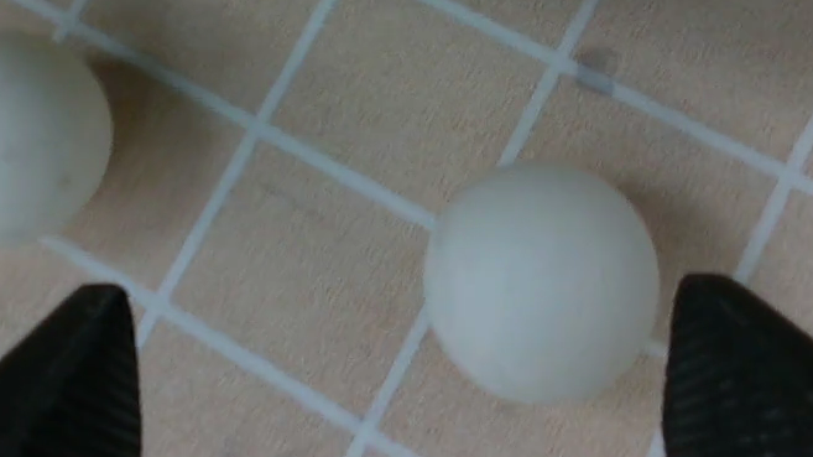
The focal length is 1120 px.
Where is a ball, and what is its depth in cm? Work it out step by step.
Location: (542, 274)
Endpoints: (541, 164), (541, 403)
Size in the image = 403 - 164 = 239 px
Physical size ~ 3.9 cm
Distance = focal length * physical size / size in the image = 1120 * 3.9 / 239 = 18.3 cm
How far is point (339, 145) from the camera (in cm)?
22.5
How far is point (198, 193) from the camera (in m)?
0.226
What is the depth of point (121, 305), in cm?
11.0
